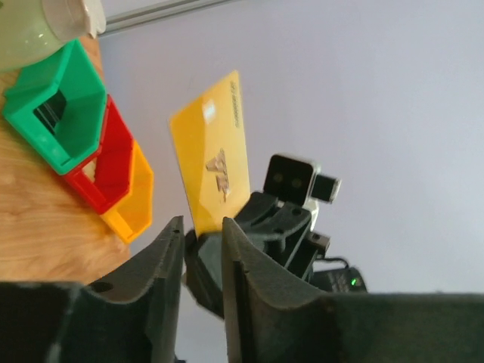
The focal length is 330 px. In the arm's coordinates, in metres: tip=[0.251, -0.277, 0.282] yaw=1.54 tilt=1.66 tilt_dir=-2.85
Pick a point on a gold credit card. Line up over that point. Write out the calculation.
Gold credit card: pixel (206, 125)
Where the gripper would land: left of the image
Offset right in the image ≈ -0.035 m (measured parallel to the ground, though from here the point appears right of the landing spot)
Offset up in the image ≈ 0.027 m
Image right, in the arm's axes = (cos(yaw), sin(yaw)) = (cos(1.54), sin(1.54)) = (0.031, 1.000)
Image up, in the arm's axes = (-sin(yaw), cos(yaw)) = (-1.000, 0.031)
Move = offset right · image right + offset up · image up = -0.035 · (0.031, 1.000) + 0.027 · (-1.000, 0.031) = (-0.028, -0.034) m
Goal = tip + move = (0.251, -0.277) + (-0.028, -0.034) = (0.223, -0.311) m
Distance to move = √((-0.028)² + (-0.034)²) = 0.044 m
Lined up before the move (within 0.02 m)? 0.044 ≥ 0.02, so no
